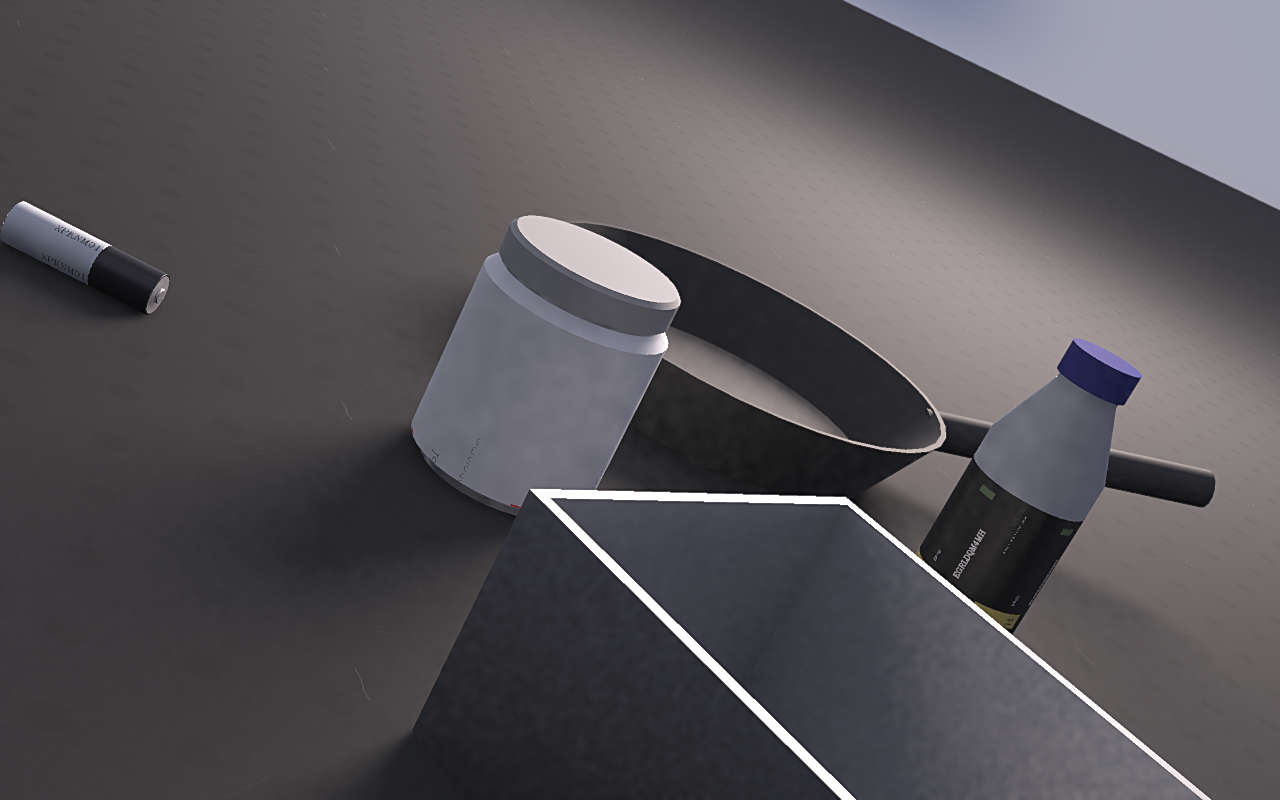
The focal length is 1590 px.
lens-to-pan near column 809, row 390 distance: 93.0 cm.
lens-to-bottle near column 1031, row 486 distance: 62.0 cm.
lens-to-spot at column 974, row 205 distance: 208.1 cm.
lens-to-jar near column 544, row 364 distance: 59.3 cm.
lens-to-battery near column 84, row 258 distance: 62.5 cm.
lens-to-spot at column 1213, row 545 distance: 106.8 cm.
greater camera distance (the spot at column 993, row 343, the spot at column 205, row 180): The spot at column 993, row 343.
